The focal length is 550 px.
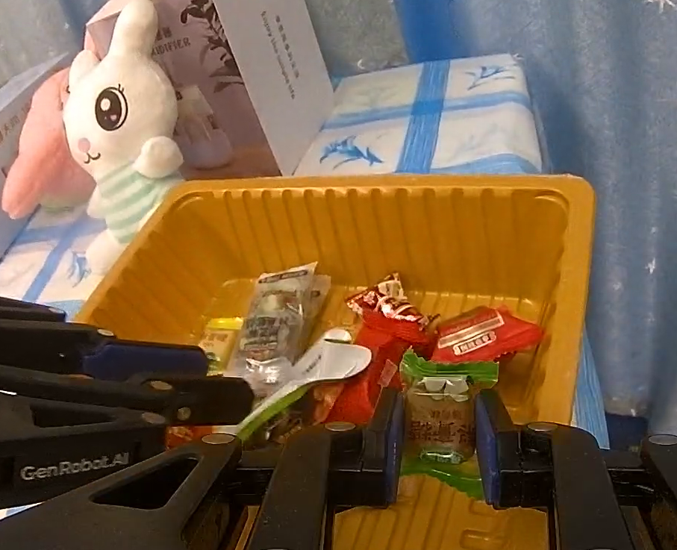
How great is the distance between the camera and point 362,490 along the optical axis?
0.088m

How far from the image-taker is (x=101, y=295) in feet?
1.046

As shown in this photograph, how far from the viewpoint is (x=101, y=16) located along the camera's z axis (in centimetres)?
40.1

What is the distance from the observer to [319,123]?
511 mm

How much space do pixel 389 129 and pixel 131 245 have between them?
244 mm

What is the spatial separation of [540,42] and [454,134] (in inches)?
6.71

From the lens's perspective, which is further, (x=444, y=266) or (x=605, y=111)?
(x=605, y=111)

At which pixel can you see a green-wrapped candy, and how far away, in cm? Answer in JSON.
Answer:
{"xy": [444, 410], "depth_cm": 13.1}

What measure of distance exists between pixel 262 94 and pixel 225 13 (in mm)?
74

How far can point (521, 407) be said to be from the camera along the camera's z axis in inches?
9.78

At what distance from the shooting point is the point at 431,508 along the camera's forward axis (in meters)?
0.233

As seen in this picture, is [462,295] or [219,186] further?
[219,186]

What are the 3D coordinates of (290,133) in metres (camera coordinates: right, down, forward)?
(-0.043, -0.119, 0.464)

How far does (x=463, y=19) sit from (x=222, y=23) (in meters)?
0.286

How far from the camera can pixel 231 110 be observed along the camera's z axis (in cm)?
42.2

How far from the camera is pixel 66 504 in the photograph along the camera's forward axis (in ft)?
0.225

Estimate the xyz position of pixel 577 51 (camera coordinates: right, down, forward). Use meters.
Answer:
(0.221, -0.217, 0.469)

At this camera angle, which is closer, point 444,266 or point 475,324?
point 475,324
